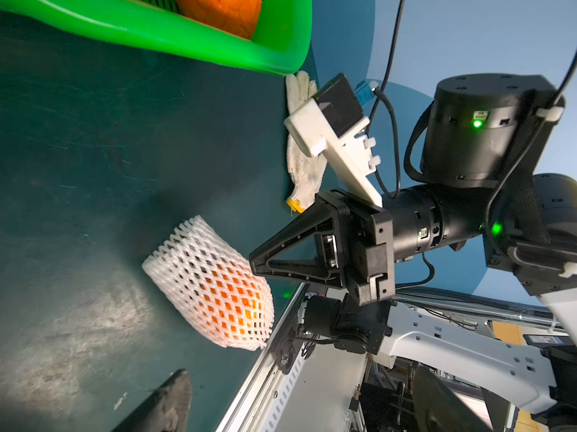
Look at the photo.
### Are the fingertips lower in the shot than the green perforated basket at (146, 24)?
yes

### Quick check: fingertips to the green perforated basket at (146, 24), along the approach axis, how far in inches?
2.8

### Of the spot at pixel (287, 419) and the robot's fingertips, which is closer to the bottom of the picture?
the spot at pixel (287, 419)

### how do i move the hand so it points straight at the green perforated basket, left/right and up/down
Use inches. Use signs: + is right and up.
(-2.7, 4.6)

